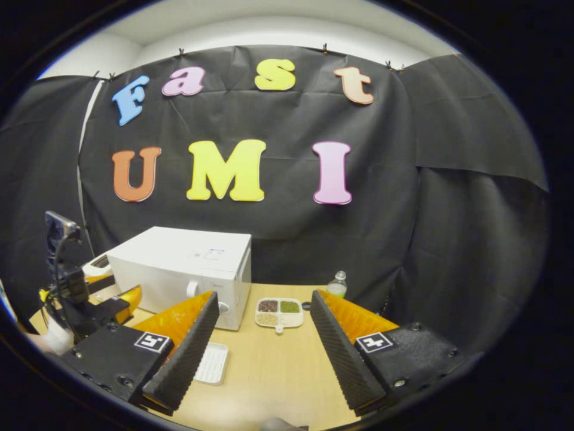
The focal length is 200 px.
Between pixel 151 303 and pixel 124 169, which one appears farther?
pixel 124 169

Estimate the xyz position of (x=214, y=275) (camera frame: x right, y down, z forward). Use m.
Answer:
(-0.157, 0.150, 0.383)

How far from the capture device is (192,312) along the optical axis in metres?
0.101

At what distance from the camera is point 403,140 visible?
29.02 inches

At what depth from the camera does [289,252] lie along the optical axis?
833 mm

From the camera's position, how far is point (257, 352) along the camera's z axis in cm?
38.0

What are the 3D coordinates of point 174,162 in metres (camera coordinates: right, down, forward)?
(-0.488, -0.275, 0.719)

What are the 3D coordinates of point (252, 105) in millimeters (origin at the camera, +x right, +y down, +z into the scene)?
(-130, -552, 705)

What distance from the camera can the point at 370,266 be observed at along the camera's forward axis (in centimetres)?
85.6

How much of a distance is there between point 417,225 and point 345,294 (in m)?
0.532

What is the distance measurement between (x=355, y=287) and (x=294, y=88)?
3.674ft

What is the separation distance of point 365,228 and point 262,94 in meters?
0.812

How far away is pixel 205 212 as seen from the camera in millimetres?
789

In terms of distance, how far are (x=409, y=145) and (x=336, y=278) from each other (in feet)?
2.571

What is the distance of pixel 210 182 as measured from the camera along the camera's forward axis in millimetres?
773

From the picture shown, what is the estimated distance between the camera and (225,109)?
27.56 inches

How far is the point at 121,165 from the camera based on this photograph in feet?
2.207

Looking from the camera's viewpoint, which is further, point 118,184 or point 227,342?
point 118,184

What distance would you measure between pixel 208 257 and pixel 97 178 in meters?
0.946

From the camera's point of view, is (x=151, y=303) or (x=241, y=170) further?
(x=241, y=170)

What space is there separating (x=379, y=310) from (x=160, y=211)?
1350mm
